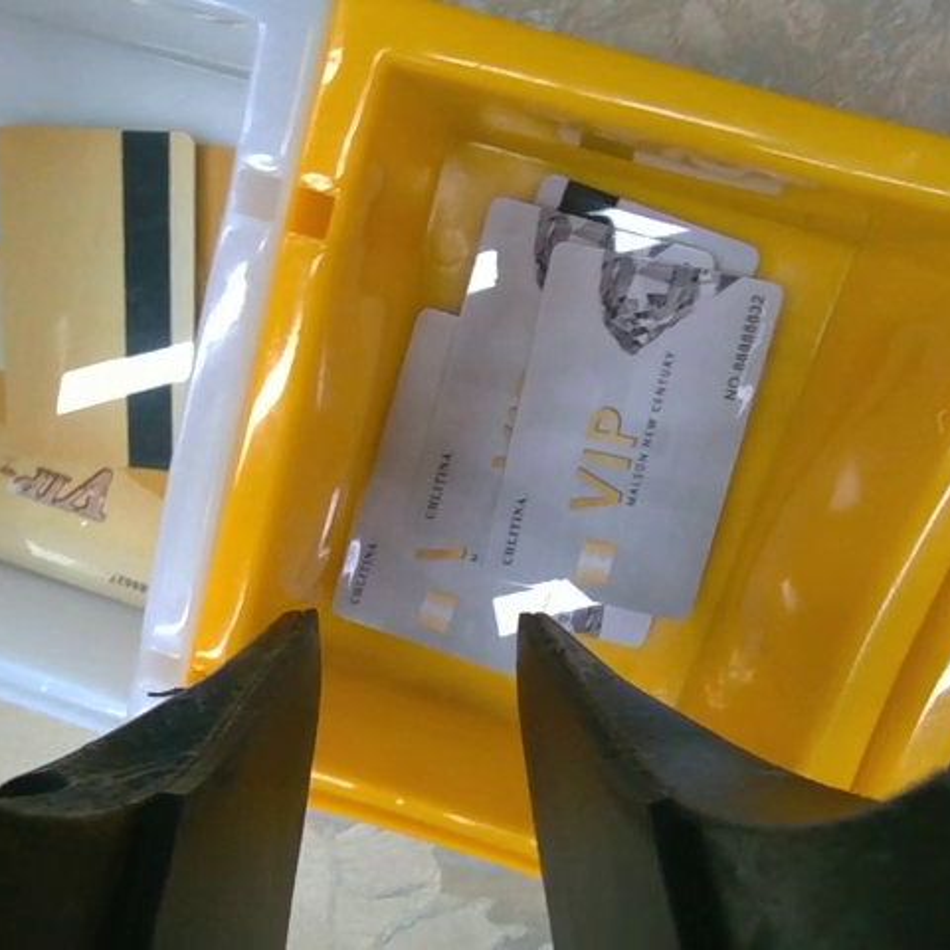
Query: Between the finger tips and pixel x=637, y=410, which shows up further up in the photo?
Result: In the photo, pixel x=637, y=410 appears further up.
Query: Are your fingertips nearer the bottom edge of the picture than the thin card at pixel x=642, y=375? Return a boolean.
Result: True.
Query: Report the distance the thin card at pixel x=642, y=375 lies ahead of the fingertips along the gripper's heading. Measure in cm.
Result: Close to 8.0 cm.
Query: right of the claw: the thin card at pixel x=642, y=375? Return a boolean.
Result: true
